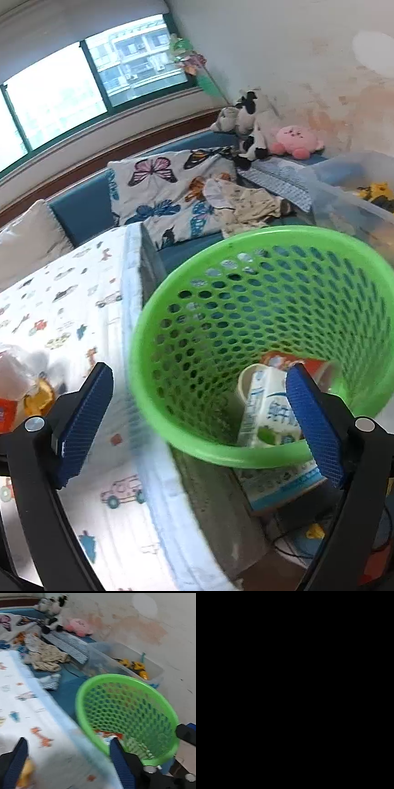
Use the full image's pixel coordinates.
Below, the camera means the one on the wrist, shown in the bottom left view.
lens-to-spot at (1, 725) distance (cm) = 24
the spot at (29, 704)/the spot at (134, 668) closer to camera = spot at (29, 704)
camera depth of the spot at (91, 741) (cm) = 26
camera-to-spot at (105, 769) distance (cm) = 24
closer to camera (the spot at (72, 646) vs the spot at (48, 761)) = spot at (48, 761)
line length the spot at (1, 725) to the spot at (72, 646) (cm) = 93
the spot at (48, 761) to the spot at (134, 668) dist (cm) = 79
